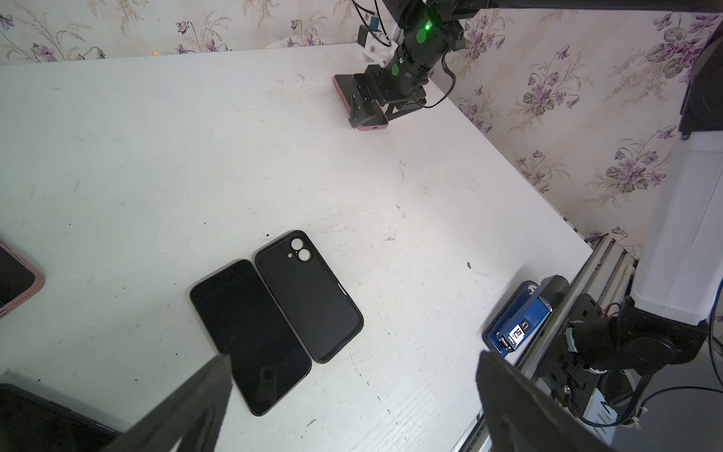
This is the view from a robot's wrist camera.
Is the width of the empty black case at (309,298) above 6 inches? True or false?
false

From the image, estimate how long the empty black case at (309,298) really is. A rough figure will do. Tell me briefly.
It comes to about 6 inches.

Now determine: the white desk at (157,157) or the bare black phone at (251,332), which is farther from the camera? Tell me briefly.
That would be the white desk.

